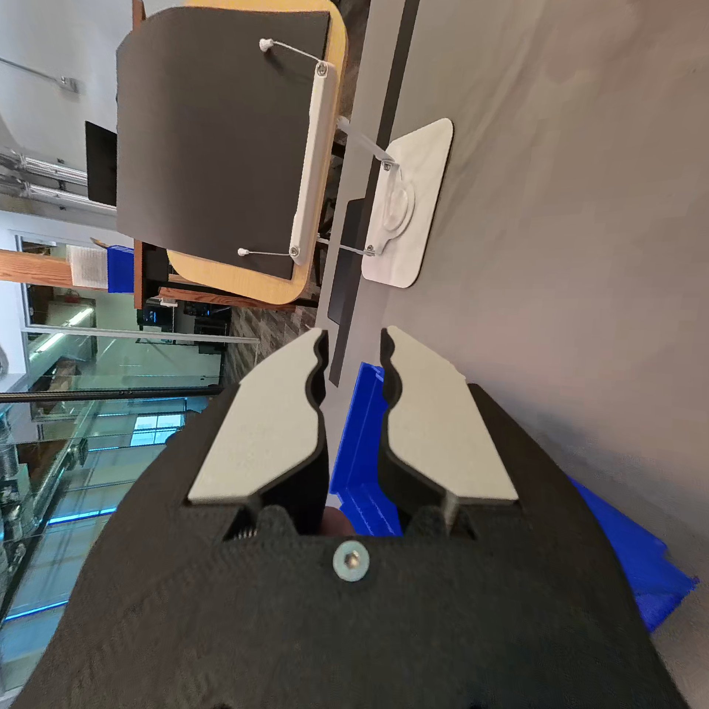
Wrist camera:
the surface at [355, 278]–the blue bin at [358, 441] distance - 33.0 centimetres
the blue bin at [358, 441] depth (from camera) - 41.8 centimetres
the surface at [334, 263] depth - 68.3 centimetres
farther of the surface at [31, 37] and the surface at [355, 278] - the surface at [31, 37]
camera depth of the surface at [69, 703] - 3.6 centimetres
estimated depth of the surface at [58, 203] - 327.0 centimetres
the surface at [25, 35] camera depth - 283.4 centimetres
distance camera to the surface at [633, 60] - 23.2 centimetres
